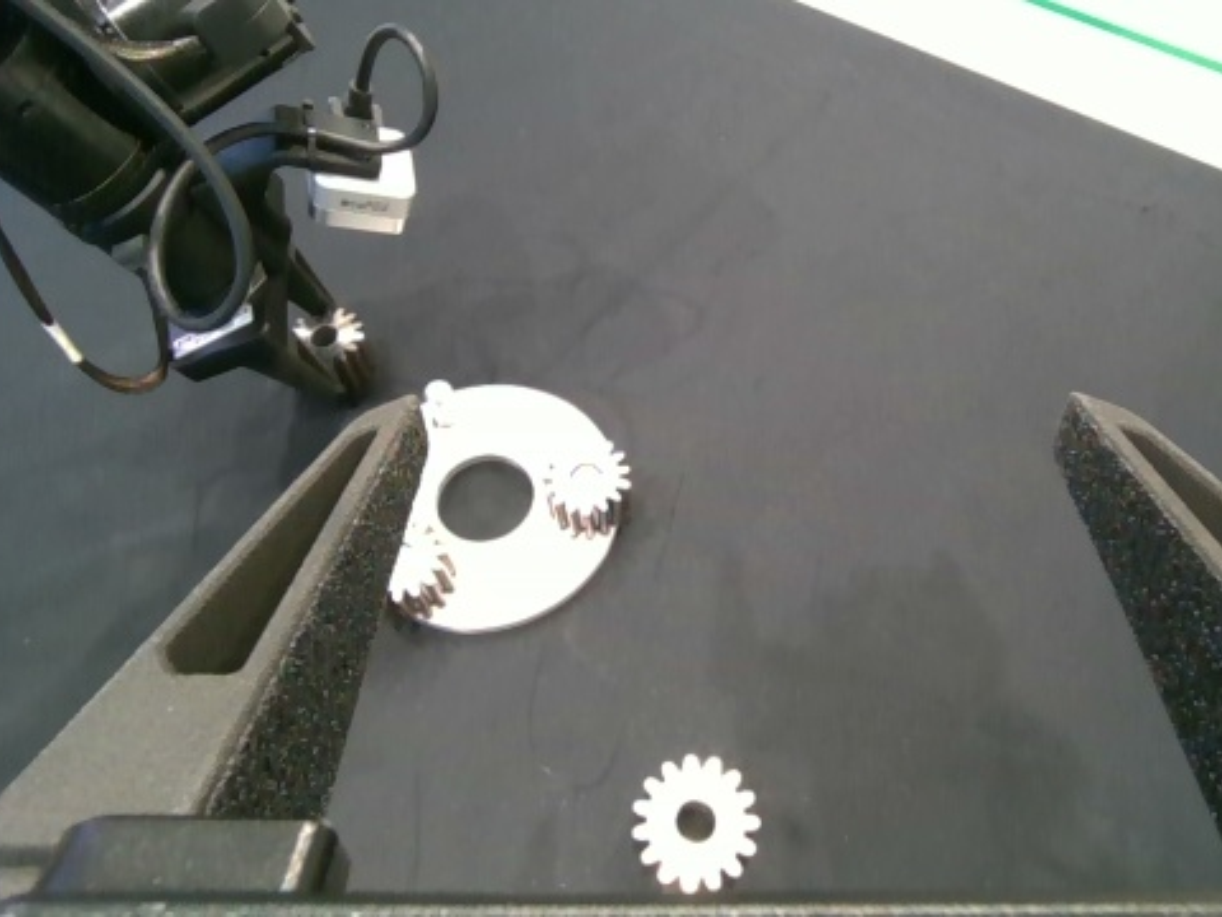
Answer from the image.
How much jaw opening does the partly cropped small gear near (696, 826) require (cm)? No need to be exact.
To grasp the partly cropped small gear near (696, 826), the gripper must open about 5 centimeters.
